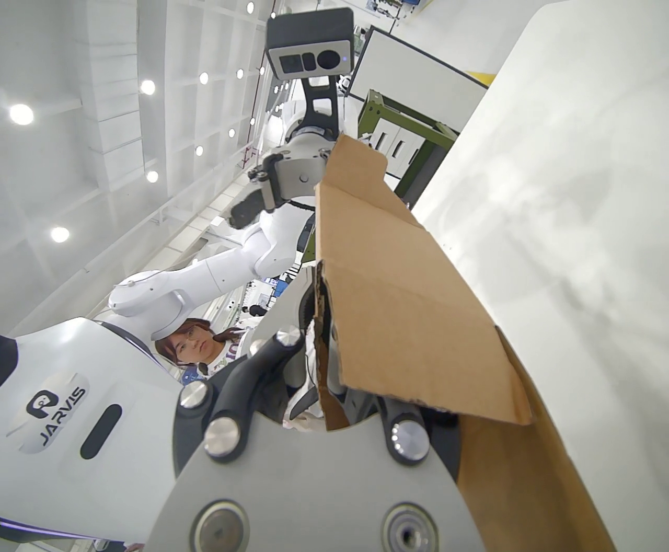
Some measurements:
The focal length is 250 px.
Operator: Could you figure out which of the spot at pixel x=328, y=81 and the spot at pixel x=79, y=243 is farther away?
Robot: The spot at pixel x=79, y=243.
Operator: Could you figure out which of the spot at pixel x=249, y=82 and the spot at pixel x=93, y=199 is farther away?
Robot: The spot at pixel x=249, y=82.
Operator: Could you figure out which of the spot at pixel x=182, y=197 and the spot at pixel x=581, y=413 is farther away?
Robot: The spot at pixel x=182, y=197.
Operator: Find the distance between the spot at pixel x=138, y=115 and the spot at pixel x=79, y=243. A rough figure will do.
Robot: 2.2 metres.
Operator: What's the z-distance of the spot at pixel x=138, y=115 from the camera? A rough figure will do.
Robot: 3.7 metres.
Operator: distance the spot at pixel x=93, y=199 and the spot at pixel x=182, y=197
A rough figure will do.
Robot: 1.7 metres.
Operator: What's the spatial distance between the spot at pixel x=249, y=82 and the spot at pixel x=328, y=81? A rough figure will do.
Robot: 6.7 metres.
